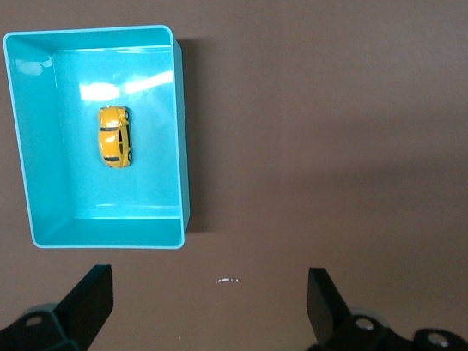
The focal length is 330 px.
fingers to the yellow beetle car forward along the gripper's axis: 0.386 m
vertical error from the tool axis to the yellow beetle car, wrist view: 0.098 m up
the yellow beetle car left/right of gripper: Left
